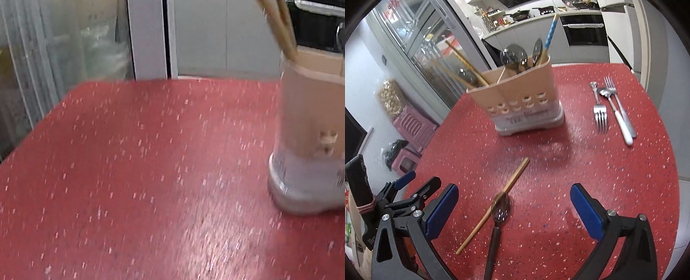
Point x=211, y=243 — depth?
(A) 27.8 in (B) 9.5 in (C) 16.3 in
(B) 9.5 in
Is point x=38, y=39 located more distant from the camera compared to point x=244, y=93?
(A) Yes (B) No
(A) Yes
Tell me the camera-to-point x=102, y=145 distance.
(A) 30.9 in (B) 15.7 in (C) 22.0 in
(B) 15.7 in
